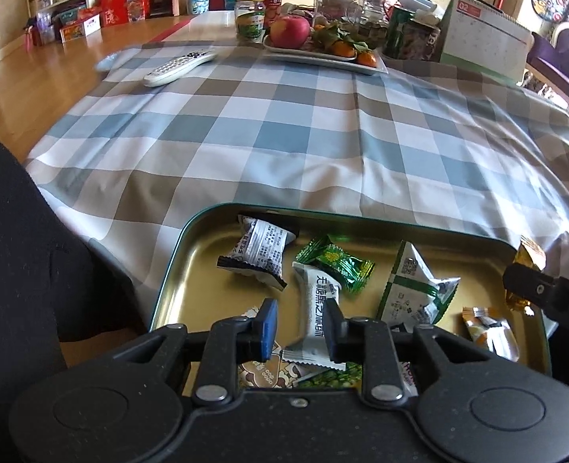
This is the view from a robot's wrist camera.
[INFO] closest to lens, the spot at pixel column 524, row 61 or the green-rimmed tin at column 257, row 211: The green-rimmed tin at column 257, row 211
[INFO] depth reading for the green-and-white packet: 19.2 cm
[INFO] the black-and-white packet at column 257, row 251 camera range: 21.1 cm
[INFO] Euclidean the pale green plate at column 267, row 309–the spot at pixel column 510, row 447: Not in frame
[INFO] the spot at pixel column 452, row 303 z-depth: 22.2 cm
